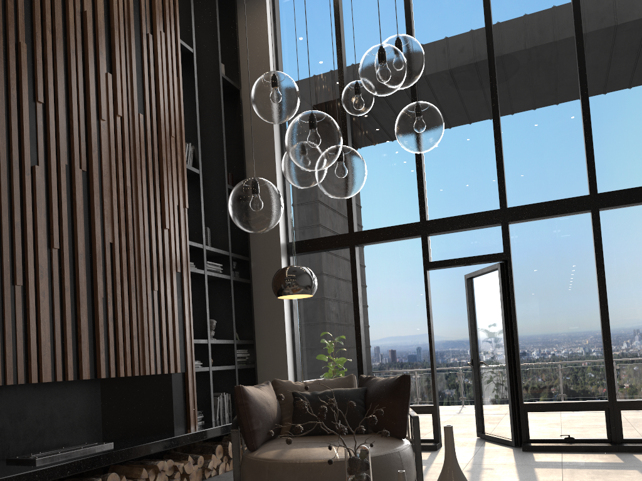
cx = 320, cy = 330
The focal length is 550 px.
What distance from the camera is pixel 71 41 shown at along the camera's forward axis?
13.8 feet

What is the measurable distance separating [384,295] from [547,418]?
2.19 m

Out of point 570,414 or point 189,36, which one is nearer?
point 570,414

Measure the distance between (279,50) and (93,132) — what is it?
3.55m

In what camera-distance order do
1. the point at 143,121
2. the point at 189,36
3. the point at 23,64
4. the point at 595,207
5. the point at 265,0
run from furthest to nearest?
the point at 265,0 > the point at 189,36 > the point at 595,207 > the point at 143,121 > the point at 23,64

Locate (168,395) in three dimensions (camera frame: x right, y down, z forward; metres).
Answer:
(-1.40, 0.60, 5.02)

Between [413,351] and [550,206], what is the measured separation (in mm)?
2084

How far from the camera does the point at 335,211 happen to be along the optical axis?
666 centimetres

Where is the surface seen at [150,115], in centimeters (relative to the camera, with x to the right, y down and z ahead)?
(-157, -197, 503)

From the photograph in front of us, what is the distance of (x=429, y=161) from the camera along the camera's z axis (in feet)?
20.4

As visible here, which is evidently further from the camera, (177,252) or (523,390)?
(523,390)

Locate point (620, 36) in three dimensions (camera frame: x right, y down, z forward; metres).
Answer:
(2.99, -2.93, 5.48)

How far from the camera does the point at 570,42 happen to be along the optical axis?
223 inches

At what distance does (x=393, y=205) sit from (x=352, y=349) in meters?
1.75

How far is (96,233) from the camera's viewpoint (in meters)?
4.27

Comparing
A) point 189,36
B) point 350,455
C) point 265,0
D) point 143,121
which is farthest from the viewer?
point 265,0

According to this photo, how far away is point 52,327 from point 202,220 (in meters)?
2.42

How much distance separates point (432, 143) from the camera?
8.58ft

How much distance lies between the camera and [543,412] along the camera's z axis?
565cm

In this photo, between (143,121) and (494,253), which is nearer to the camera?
(143,121)

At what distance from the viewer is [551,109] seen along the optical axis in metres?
5.72

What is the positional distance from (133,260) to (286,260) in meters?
2.41

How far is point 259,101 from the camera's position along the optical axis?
258 centimetres
